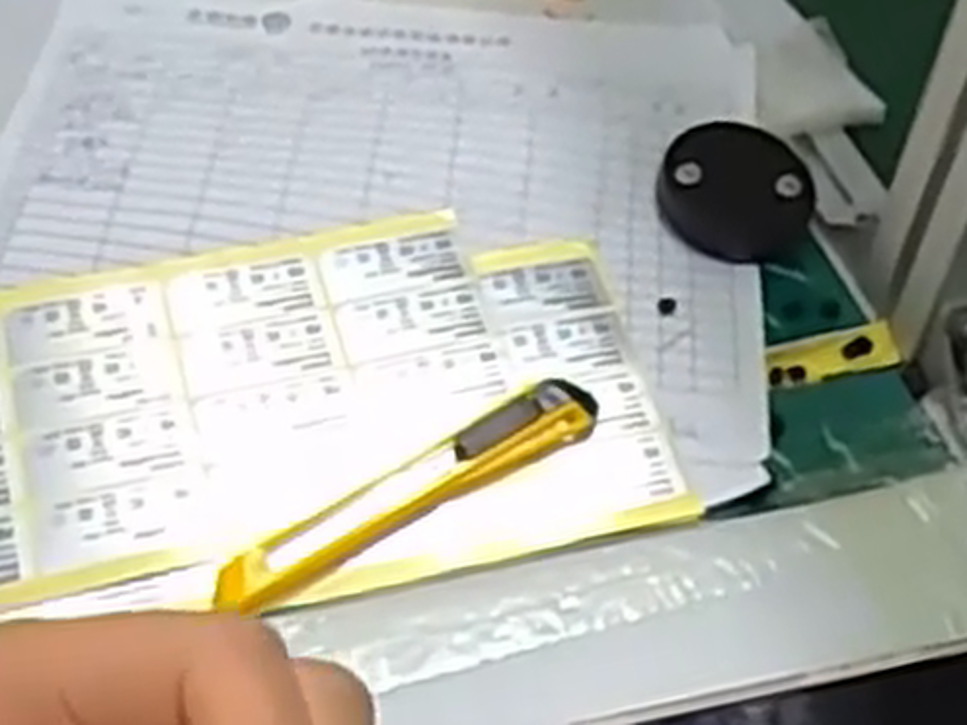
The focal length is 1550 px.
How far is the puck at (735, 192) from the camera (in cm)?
60.3
